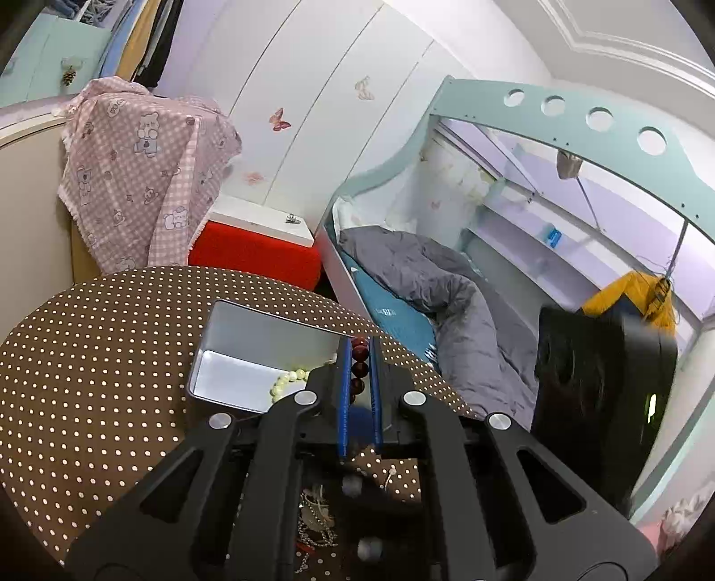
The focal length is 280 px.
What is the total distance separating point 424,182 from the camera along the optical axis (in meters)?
1.733

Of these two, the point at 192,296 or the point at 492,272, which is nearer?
the point at 192,296

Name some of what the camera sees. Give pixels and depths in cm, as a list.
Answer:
- teal bedding [386, 310]: 106.7 cm
- open tin [232, 332]: 20.9 cm

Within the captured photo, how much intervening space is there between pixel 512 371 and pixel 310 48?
177.3cm

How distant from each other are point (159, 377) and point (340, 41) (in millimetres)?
1598

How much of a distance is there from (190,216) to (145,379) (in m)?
0.949

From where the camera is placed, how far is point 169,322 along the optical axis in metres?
0.219

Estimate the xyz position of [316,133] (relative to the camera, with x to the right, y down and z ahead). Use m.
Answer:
(-0.235, -0.775, 1.353)

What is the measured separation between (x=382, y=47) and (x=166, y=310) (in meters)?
1.627

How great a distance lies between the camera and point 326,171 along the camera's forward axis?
59.06 inches

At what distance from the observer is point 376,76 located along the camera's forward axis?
1245 millimetres

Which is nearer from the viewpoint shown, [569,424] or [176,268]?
[569,424]

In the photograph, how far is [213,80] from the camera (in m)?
0.975

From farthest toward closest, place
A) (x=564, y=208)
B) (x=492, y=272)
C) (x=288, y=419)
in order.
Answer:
(x=492, y=272) > (x=564, y=208) > (x=288, y=419)

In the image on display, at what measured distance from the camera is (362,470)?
0.635 feet

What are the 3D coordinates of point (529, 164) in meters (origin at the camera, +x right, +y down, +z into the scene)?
(1.304, -0.858, 1.707)

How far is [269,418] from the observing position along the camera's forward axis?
66 millimetres

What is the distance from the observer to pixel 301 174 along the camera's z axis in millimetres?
1460
